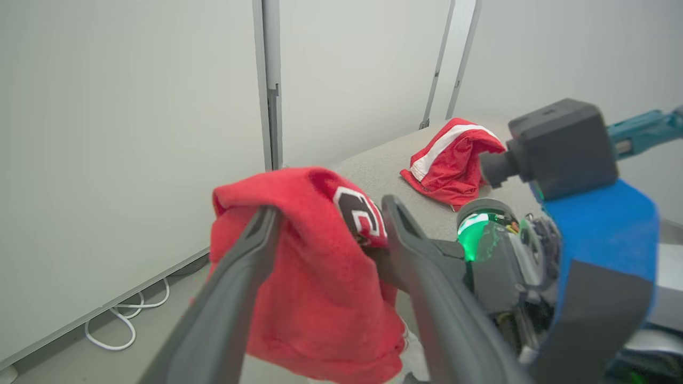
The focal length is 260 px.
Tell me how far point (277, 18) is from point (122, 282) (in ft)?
2.429

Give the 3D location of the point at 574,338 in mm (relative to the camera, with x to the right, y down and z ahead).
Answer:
(71, 47, 75)

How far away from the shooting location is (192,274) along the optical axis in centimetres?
75.0

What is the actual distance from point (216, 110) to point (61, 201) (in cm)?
34.0

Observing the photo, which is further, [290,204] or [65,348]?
[65,348]

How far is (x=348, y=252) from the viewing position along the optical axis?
10.1 cm

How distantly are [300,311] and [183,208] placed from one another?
647 millimetres

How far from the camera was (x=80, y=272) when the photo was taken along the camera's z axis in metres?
0.508

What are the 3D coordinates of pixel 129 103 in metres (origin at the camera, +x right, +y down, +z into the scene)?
(-0.403, -0.154, 0.476)

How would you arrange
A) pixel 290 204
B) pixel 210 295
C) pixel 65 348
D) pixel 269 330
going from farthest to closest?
pixel 65 348, pixel 269 330, pixel 290 204, pixel 210 295

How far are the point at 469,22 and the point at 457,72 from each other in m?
0.243

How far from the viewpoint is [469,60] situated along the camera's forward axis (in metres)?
1.363

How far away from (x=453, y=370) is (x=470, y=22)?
161.7 cm

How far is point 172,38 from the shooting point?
0.492 metres

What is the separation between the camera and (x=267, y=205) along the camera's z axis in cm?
9.2

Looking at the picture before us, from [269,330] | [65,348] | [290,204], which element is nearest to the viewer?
[290,204]

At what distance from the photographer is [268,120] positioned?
0.745m

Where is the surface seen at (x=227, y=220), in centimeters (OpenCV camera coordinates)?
(-5.0, 1.5, 11.2)

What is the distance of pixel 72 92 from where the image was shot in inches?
16.02

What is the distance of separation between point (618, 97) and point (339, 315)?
1.539 metres

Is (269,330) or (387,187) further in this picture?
(387,187)

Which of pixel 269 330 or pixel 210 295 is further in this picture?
pixel 269 330

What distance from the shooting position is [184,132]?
22.68 inches
